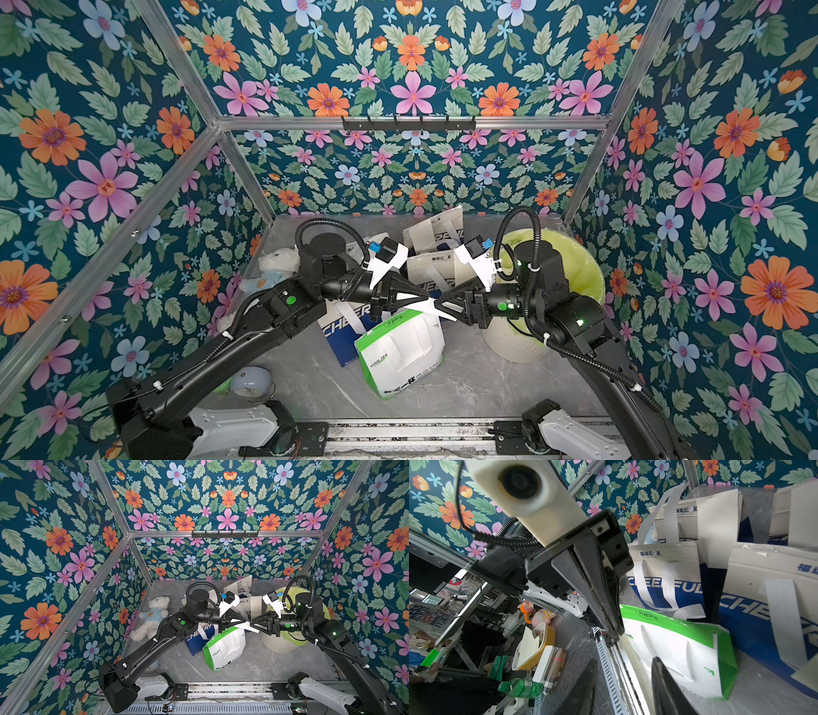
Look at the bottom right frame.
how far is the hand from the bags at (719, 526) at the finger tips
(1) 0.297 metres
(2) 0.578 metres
1
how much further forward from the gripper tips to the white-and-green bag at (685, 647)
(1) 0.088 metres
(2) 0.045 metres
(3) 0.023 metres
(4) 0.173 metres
1
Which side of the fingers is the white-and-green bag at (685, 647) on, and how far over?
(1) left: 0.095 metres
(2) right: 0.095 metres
2
